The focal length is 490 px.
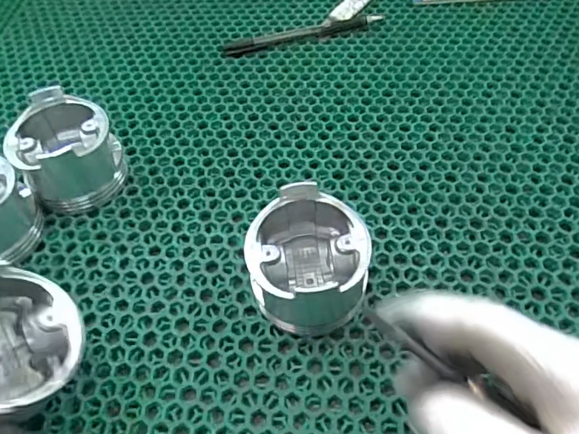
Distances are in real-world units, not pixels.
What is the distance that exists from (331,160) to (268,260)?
0.130 meters

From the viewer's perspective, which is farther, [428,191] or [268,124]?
[268,124]

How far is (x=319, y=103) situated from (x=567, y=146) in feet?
0.637

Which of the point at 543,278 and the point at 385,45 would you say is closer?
the point at 543,278

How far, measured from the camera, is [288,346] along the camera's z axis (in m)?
0.295

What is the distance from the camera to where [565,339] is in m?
0.193

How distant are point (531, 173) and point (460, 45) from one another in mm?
155

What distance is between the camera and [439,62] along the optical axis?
1.430ft

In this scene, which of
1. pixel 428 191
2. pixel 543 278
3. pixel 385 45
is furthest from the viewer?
pixel 385 45

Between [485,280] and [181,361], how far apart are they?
195 mm

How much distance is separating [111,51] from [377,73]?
0.829 feet

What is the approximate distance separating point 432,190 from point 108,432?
25.9 centimetres

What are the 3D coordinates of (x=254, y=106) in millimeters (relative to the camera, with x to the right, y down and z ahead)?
(-29, -94, 418)

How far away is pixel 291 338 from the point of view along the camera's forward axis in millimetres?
297

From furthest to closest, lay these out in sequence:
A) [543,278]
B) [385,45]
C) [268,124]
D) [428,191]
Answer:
[385,45] → [268,124] → [428,191] → [543,278]

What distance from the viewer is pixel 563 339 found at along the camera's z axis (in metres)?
0.193

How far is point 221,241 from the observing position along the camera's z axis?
1.114ft

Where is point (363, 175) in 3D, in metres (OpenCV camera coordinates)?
(0.055, -0.031, 0.368)

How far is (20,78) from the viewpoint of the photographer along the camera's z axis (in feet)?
1.492

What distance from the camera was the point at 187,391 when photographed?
281 millimetres

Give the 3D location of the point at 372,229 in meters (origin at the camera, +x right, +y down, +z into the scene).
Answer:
(0.057, 0.008, 0.339)

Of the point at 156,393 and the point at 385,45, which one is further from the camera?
the point at 385,45

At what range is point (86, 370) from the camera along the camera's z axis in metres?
0.291
